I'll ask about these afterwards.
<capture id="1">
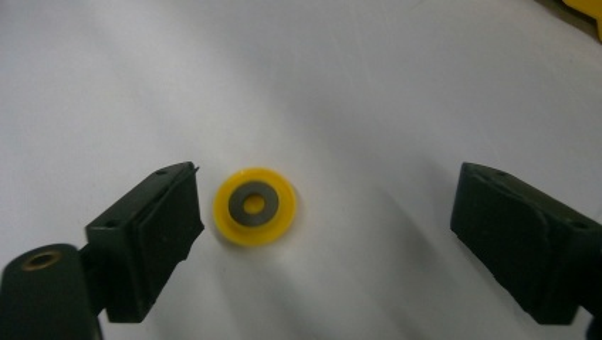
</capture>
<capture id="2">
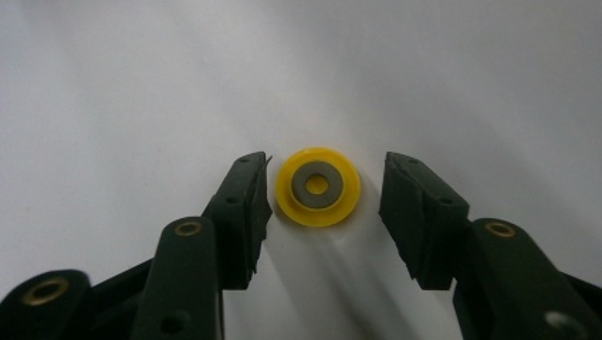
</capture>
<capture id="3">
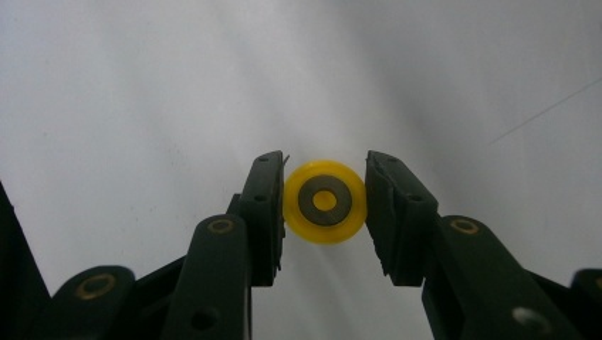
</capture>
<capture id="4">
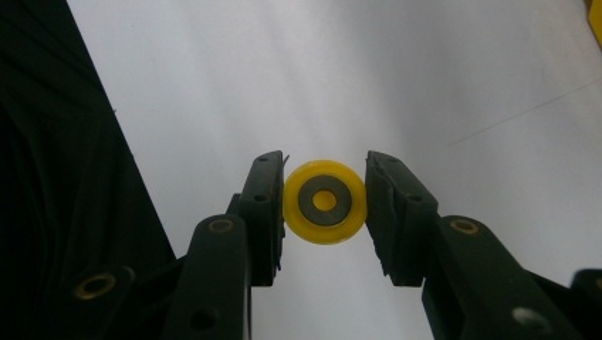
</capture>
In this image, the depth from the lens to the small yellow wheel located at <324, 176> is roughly 99 mm.
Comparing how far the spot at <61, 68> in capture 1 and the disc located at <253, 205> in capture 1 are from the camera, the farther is the spot at <61, 68> in capture 1.
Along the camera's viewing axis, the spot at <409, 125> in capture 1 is 130 mm out.
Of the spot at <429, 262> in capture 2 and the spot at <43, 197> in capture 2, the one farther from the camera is the spot at <43, 197> in capture 2.
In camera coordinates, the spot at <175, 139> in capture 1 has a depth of 129 mm.
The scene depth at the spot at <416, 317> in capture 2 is 96 mm.
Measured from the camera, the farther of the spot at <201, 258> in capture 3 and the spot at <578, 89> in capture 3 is the spot at <578, 89> in capture 3.
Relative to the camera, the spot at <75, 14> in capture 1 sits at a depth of 166 mm.
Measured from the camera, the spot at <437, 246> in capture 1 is 107 mm away.
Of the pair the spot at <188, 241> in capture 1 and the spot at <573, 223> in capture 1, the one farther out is the spot at <188, 241> in capture 1.
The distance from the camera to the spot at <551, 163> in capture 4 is 199 mm.
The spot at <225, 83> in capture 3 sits 148 mm from the camera.
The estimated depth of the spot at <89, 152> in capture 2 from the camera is 128 mm.
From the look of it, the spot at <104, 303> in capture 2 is 62 mm from the camera.
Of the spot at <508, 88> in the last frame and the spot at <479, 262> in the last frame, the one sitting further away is the spot at <508, 88> in the last frame.
